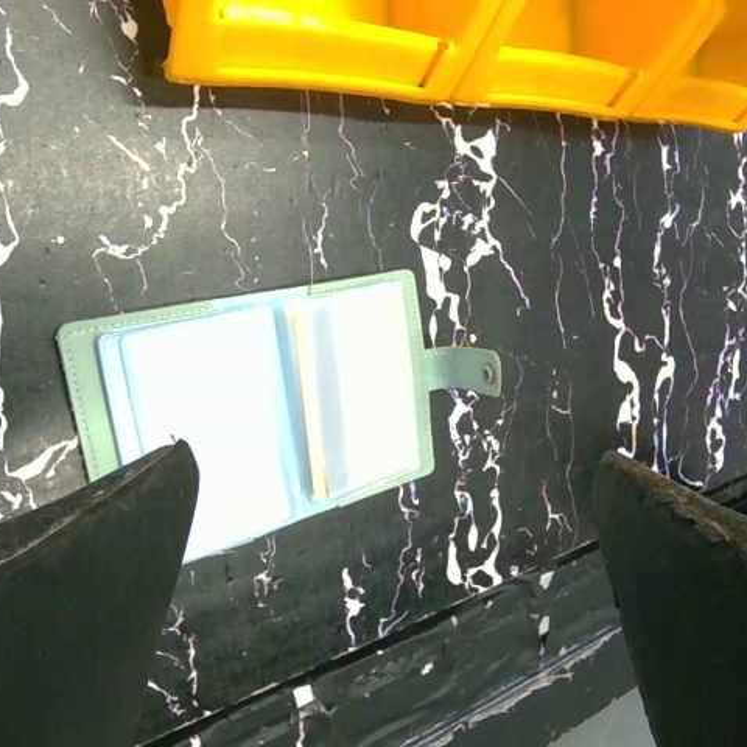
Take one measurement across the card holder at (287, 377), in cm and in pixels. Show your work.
Real span: about 17.7 cm
Edge pixels: (82, 449), (499, 381)
Span in the image = sqrt((499 - 82)^2 + (449 - 381)^2) = 423 px
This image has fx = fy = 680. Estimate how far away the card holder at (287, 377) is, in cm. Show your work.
Depth = focal length * real span / span in the image = 680 * 17.7 / 423 = 28.5 cm
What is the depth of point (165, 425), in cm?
26.3
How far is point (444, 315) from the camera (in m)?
0.34
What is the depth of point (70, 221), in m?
0.24
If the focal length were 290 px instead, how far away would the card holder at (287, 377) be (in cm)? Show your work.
Depth = focal length * real span / span in the image = 290 * 17.7 / 423 = 12.1 cm
